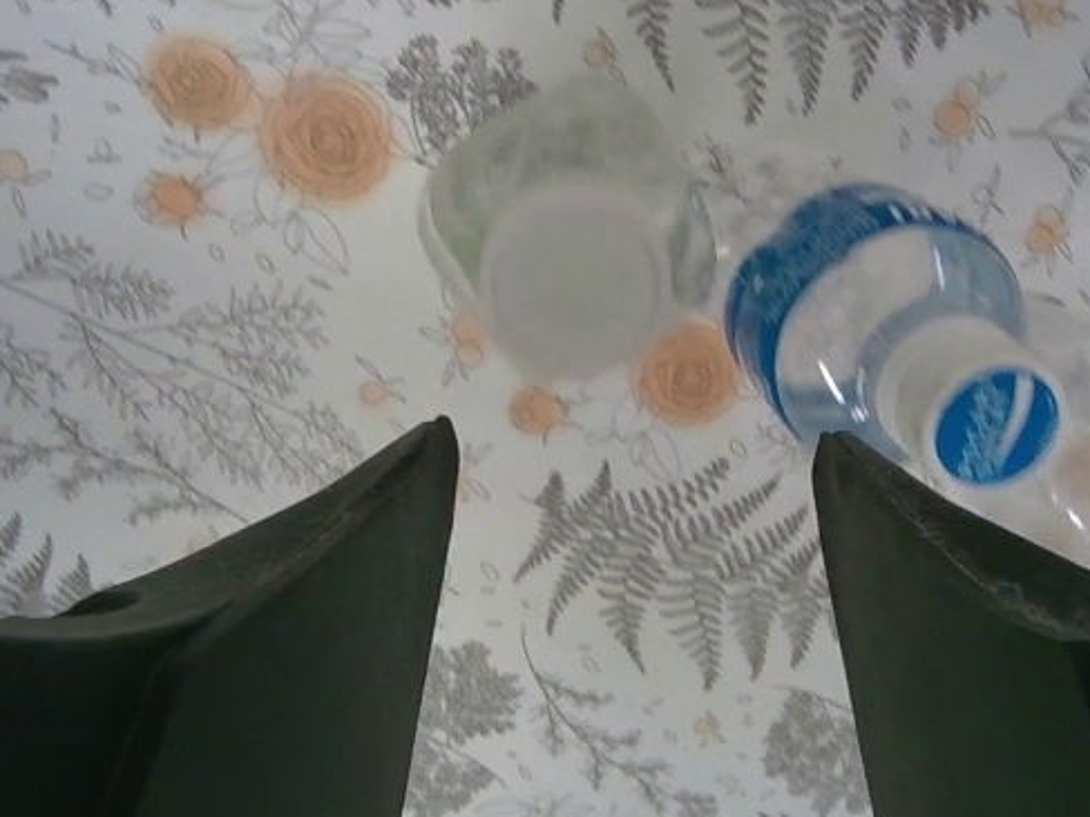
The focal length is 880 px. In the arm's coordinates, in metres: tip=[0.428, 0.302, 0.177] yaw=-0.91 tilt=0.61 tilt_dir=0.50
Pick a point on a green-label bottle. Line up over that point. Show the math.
Green-label bottle: at (597, 132)
Where the gripper would land: (590, 259)
Gap right in the image ≈ 0.003 m
Gap up in the image ≈ 0.043 m
Image right, in the arm's axes = (cos(yaw), sin(yaw)) = (cos(-0.91), sin(-0.91)) = (0.614, -0.790)
Image up, in the arm's axes = (-sin(yaw), cos(yaw)) = (0.790, 0.614)
Move = gap right × image right + gap up × image up = 0.003 × (0.614, -0.790) + 0.043 × (0.790, 0.614) = (0.036, 0.024) m
Target = tip + move = (0.428, 0.302) + (0.036, 0.024) = (0.464, 0.326) m
Distance to move = √(0.036² + 0.024²) = 0.043 m
Already lined up (within 0.02 m)? 0.043 ≥ 0.02, so no
